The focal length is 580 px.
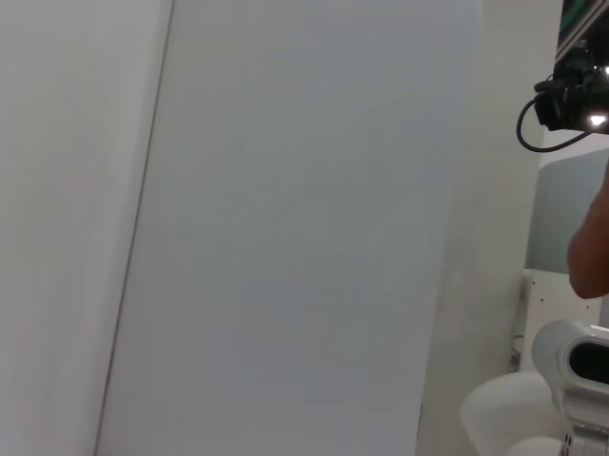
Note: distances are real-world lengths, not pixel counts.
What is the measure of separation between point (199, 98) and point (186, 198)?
132 millimetres

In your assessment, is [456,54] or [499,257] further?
[499,257]

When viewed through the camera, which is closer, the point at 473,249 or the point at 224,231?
the point at 224,231

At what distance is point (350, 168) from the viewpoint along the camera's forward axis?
0.718 metres

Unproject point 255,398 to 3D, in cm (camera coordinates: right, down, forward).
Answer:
(-5.2, 20.6, 71.0)

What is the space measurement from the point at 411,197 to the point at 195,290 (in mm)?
293

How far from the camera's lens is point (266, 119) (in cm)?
73.9

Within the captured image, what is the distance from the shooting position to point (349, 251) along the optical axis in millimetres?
711

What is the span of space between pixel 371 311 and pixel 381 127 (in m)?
0.226

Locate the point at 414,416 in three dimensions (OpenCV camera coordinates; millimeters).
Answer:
(137, 220, 687)

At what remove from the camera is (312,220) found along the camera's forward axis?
72.0 cm

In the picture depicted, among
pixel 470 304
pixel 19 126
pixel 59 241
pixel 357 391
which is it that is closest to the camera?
pixel 19 126

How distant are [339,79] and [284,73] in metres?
0.070

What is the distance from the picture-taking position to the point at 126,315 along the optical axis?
0.739 metres

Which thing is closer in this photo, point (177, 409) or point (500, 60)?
point (177, 409)

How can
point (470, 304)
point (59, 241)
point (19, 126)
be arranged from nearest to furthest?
point (19, 126), point (59, 241), point (470, 304)

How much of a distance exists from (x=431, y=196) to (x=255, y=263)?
0.232 m

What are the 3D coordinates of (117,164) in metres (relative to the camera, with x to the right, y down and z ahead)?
(-0.214, -0.078, 0.691)

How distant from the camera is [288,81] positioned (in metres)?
0.739

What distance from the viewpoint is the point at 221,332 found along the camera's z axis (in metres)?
0.723

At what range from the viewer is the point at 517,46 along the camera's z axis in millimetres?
1194

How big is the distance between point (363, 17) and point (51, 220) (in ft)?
1.453

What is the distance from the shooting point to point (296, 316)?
71.2 cm
